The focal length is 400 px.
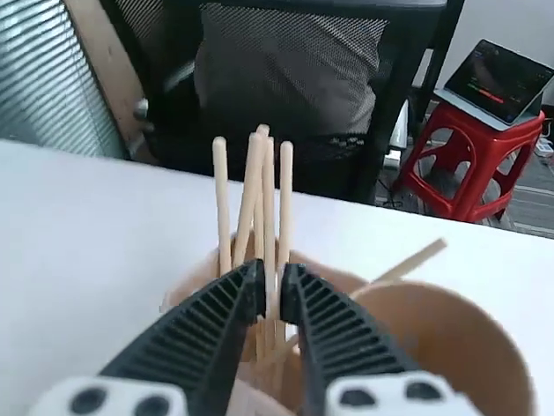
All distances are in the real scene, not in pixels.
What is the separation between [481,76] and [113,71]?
1090mm

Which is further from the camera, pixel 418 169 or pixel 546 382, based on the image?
pixel 418 169

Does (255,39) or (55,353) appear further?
(255,39)

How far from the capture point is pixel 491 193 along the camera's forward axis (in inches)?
59.21

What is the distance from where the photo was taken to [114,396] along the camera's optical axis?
0.071 m

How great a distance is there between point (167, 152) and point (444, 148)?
113.7cm

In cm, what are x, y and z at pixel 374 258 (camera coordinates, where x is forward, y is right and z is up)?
(40.5, 10.0, -5.2)

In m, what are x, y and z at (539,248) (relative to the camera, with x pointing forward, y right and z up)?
(0.430, 0.287, -0.044)

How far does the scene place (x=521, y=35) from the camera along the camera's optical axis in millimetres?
1682

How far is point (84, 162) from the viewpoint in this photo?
1.572 ft

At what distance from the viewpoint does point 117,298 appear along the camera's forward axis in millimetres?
354

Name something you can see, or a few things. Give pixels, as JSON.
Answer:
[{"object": "upright chopsticks", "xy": [259, 197]}, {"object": "brown paper cup", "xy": [462, 348]}]

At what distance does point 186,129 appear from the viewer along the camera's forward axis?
0.787 metres

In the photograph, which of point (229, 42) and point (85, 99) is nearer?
point (229, 42)

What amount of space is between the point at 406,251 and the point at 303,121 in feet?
1.078

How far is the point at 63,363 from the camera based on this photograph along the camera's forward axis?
311 mm

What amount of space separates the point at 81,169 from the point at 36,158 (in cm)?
5.9

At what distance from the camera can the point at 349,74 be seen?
59.4 centimetres
